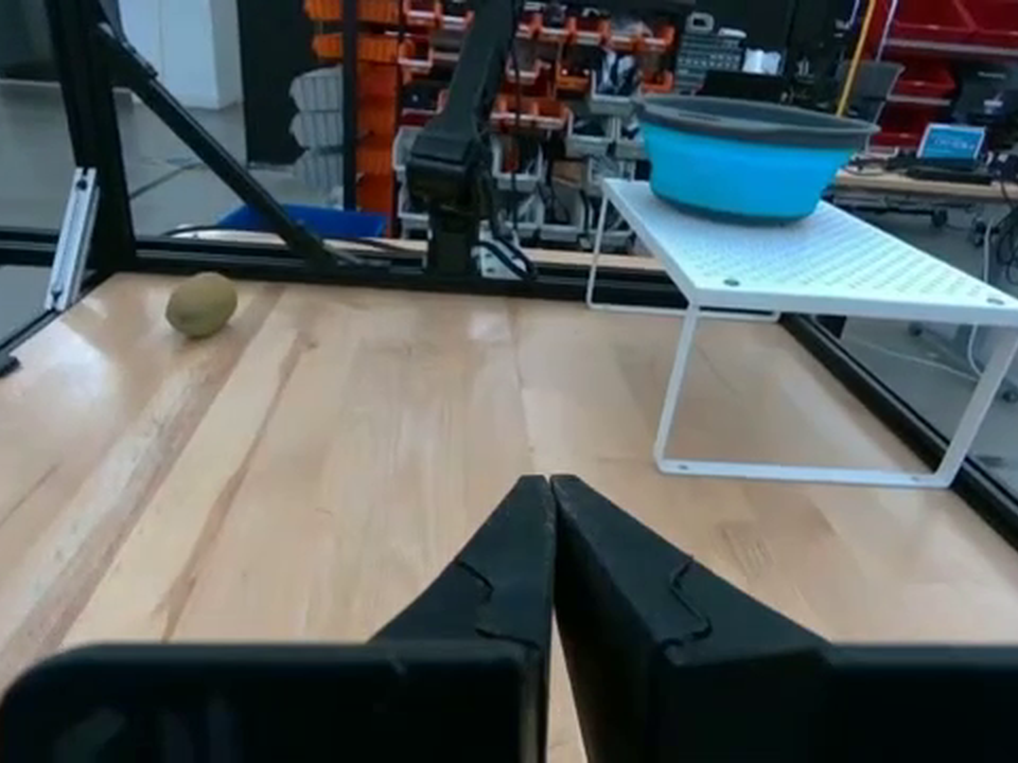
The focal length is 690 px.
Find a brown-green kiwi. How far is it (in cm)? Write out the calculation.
Pixel: (204, 299)
Edges: (177, 329), (226, 280)
Size in the image = √((226 - 177)² + (329 - 280)²) = 69 px
True size ≈ 6.3 cm
Distance from the camera = focal length · true size / size in the image = 690 · 6.3 / 69 = 63.0 cm
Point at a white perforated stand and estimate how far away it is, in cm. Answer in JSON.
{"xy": [826, 265], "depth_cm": 47.0}
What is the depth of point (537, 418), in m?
0.527
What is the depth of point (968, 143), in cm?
238.5
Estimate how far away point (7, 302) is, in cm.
260.8
